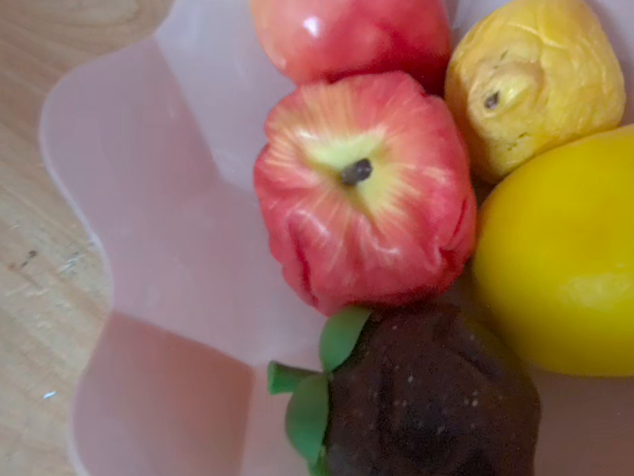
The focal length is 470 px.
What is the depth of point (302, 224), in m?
0.130
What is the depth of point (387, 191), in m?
0.125
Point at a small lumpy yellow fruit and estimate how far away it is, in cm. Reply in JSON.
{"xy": [533, 77], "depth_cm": 13.2}
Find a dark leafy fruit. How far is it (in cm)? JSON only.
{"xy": [429, 440], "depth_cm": 10.5}
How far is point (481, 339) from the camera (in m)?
0.117
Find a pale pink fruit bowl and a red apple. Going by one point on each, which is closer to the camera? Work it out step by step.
Pale pink fruit bowl: pixel (145, 163), depth ≈ 16.6 cm
Red apple: pixel (365, 194), depth ≈ 12.7 cm
Compare the depths: 12.7 < 16.6
Closer to the camera: red apple
